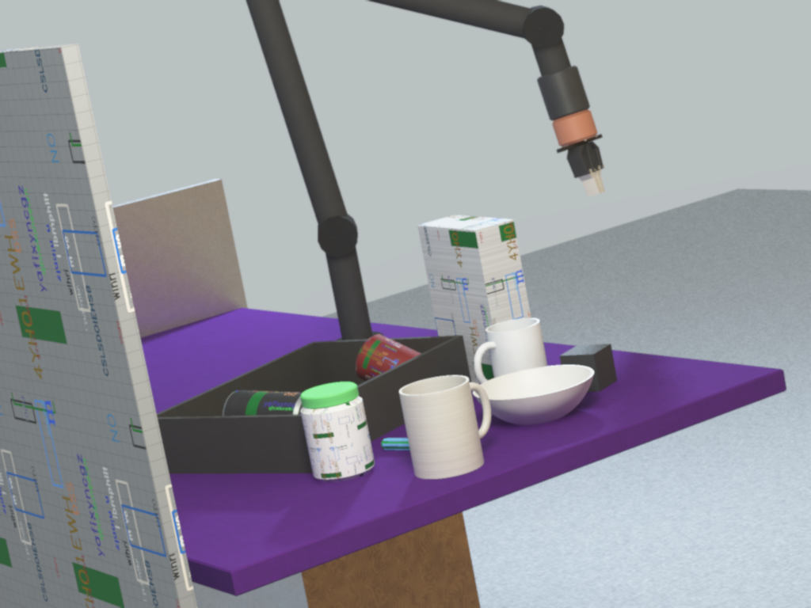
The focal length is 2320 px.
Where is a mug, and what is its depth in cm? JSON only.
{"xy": [444, 426], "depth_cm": 275.1}
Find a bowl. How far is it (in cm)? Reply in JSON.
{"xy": [537, 393], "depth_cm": 302.2}
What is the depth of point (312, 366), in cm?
332.2
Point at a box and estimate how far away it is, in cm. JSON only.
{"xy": [474, 279], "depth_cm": 314.8}
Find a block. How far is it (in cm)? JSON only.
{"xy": [593, 361], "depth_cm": 303.5}
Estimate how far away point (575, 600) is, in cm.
469.4
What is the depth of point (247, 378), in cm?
320.2
